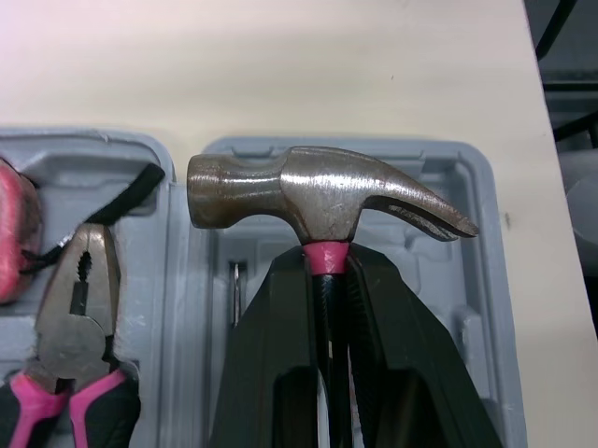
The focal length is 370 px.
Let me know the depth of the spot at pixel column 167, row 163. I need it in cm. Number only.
14.7
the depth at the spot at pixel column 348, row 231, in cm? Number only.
9.2
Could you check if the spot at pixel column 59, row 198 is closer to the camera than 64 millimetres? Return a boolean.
false
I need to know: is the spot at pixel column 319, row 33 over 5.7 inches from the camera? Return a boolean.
true
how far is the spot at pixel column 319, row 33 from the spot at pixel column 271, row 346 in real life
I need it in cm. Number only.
16.9
